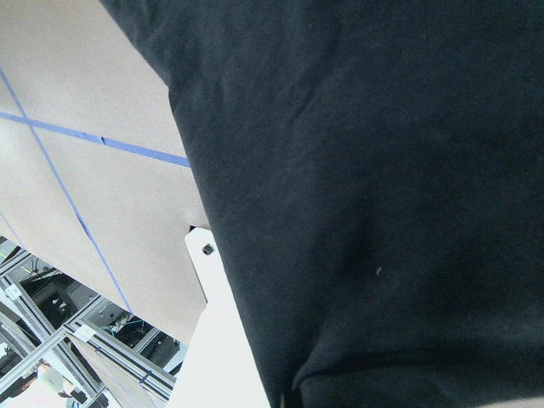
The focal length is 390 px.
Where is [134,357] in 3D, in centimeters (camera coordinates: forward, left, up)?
(131.1, 46.2, -51.7)

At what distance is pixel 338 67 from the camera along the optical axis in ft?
0.71

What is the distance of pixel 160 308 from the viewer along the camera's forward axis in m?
0.64

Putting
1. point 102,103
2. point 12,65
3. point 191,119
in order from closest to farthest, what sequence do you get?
point 191,119, point 102,103, point 12,65

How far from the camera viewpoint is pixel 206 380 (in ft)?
1.34

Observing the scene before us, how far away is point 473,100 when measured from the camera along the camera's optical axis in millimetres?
196

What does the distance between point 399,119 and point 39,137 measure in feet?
1.57

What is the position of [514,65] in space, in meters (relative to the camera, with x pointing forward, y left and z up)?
(0.179, -0.110, 0.063)

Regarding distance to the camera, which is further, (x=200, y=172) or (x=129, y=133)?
(x=129, y=133)

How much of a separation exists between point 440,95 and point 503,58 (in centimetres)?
3.1

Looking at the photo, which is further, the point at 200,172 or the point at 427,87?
the point at 200,172

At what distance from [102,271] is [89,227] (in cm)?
12.9

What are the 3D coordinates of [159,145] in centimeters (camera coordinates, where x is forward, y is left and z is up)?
(37.1, 10.7, 5.4)

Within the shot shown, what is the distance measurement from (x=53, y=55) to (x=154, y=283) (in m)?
0.34

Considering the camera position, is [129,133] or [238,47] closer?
[238,47]

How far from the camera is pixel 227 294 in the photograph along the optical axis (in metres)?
0.44

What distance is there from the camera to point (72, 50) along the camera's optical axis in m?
0.36

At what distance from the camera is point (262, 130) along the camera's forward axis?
0.25 m

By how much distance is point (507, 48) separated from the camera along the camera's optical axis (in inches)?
6.97

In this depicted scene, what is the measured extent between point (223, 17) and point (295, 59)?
0.179ft

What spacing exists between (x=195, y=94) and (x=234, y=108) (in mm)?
35

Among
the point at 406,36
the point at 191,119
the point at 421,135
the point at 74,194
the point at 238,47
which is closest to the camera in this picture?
the point at 406,36

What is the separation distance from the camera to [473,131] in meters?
0.20
